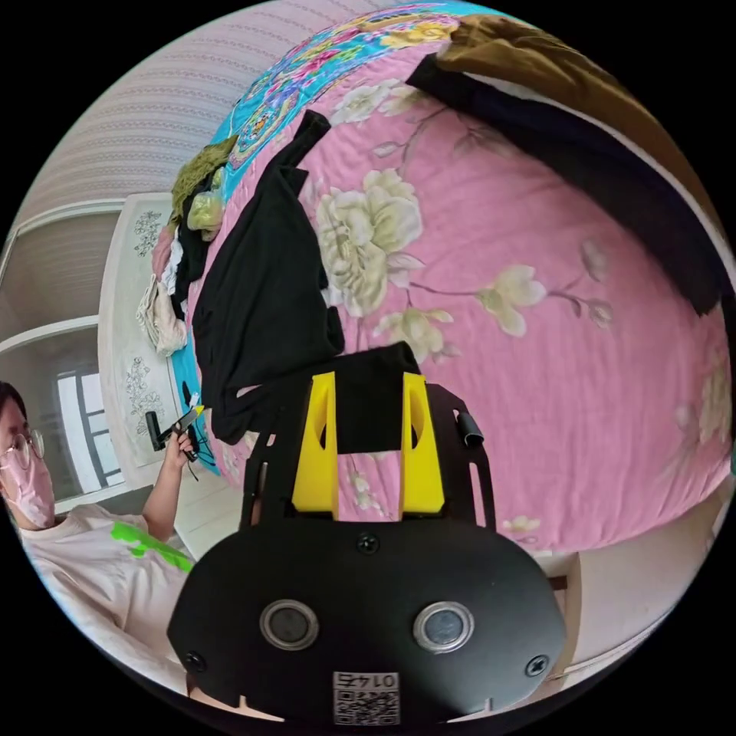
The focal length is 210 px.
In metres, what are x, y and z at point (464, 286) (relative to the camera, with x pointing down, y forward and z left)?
(-0.067, 0.145, -0.075)

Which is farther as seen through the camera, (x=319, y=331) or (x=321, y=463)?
(x=319, y=331)

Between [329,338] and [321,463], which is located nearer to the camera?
[321,463]

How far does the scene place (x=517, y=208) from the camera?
107mm

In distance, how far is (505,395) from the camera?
0.458 feet

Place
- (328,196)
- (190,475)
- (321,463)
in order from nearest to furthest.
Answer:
(321,463), (328,196), (190,475)

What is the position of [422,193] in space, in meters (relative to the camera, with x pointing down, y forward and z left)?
(-0.160, 0.145, -0.051)

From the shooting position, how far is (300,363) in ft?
0.844

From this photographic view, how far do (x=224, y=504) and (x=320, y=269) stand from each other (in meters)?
1.447

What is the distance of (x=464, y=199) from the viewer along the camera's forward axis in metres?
0.128

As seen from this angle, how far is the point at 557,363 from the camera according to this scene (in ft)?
0.375

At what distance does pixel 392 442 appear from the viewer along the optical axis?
0.673 ft

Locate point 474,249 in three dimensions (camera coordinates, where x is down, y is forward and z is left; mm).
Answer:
(-95, 135, -83)

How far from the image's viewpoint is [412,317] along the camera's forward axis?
0.174 m

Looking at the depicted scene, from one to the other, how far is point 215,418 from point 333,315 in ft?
1.491

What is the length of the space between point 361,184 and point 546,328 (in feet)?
0.731

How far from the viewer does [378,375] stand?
20.1cm

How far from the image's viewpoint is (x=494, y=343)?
0.456 feet

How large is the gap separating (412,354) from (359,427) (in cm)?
9.5

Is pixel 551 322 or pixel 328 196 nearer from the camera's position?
pixel 551 322

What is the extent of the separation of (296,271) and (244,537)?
0.884ft

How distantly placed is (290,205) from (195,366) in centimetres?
66.4

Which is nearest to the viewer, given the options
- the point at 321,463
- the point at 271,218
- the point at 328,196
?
the point at 321,463
